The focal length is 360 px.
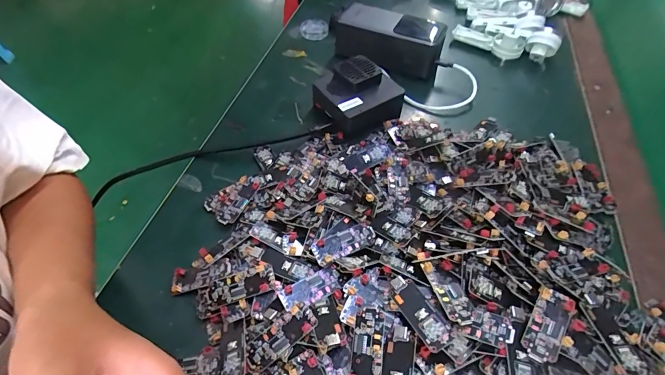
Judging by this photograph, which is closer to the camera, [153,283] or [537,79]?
[153,283]

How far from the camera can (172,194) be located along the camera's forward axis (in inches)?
13.35

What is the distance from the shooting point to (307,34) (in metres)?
0.52

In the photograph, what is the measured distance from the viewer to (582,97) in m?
0.43

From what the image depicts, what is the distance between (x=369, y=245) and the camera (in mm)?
279

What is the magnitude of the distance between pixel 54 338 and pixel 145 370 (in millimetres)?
44

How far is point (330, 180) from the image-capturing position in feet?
1.05

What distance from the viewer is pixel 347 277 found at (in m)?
0.26

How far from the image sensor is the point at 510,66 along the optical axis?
495mm

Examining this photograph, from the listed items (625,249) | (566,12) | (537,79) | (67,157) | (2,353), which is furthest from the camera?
(566,12)

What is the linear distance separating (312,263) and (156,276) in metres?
0.13

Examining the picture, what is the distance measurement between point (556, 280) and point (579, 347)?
1.78 inches

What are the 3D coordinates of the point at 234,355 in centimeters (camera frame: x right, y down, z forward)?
(-6.5, 11.0, 23.7)

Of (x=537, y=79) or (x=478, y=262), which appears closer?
(x=478, y=262)

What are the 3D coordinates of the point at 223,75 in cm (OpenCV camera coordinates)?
(-57.5, -58.8, 189.6)

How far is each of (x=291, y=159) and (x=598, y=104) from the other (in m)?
0.38

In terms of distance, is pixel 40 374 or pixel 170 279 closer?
pixel 40 374

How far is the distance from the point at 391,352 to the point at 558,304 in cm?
11.0

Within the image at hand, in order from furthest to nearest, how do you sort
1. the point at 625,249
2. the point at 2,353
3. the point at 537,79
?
the point at 537,79
the point at 625,249
the point at 2,353

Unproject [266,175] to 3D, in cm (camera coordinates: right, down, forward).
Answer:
(-6.2, -1.1, 33.8)

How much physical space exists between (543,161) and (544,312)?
0.16 m

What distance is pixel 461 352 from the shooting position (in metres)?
0.22

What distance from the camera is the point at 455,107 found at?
0.41 m
